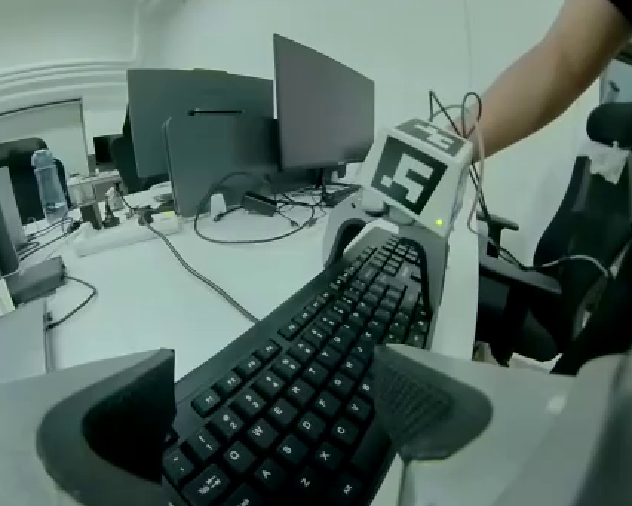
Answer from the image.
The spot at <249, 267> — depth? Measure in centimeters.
~34.2 cm

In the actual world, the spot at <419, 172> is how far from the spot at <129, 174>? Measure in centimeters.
~126.9 cm

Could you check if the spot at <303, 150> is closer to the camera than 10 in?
no

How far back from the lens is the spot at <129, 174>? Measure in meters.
~0.857 m

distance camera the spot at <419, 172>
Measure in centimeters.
~16.4 cm

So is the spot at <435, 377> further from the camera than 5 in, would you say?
no

